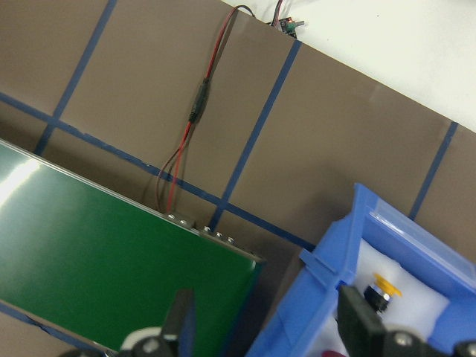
Input: How far should you strafe to line up with the blue bin near column 290, row 334?
[A] 4 cm left [B] 4 cm right
Output: B
Input: Up or down relative to the camera picture to get the arm pointing at the blue bin near column 290, row 334?
[A] down [B] up
Output: A
Input: What's the approach distance from the fingertips to the blue bin near column 290, row 334?
[A] 148 cm [B] 38 cm [C] 19 cm [D] 75 cm
Output: C
